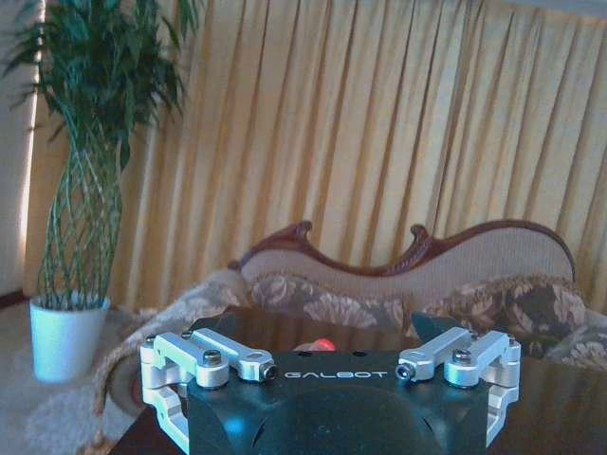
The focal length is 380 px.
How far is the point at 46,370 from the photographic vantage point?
168.3cm

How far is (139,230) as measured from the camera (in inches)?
92.26

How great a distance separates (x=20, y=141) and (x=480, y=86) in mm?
2821

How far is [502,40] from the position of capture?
7.398 feet

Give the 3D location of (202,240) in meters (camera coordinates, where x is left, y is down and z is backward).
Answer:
(0.662, 0.051, -2.417)

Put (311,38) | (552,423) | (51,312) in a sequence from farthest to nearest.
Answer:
(311,38) > (51,312) > (552,423)

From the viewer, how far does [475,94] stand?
7.471 ft

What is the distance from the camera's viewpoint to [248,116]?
7.557ft

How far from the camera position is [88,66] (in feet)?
4.951

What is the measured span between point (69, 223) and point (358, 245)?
1.576m

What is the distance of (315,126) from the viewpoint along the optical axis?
7.547 feet

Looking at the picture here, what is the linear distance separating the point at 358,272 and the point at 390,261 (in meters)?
0.555

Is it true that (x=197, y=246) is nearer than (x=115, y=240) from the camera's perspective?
No

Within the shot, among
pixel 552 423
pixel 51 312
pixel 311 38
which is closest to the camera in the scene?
pixel 552 423

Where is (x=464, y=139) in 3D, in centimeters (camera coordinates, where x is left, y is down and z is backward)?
(-98.7, -57.4, -230.3)

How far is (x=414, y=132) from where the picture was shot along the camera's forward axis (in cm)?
226.4

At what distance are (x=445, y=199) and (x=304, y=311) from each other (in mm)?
1291

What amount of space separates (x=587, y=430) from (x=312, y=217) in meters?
1.944

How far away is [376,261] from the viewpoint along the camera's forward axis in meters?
2.354

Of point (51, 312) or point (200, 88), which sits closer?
point (51, 312)

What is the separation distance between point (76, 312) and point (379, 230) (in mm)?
1684

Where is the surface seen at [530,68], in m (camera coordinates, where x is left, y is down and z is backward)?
(-1.386, -1.006, -2.273)

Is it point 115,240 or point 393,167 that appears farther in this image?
point 393,167
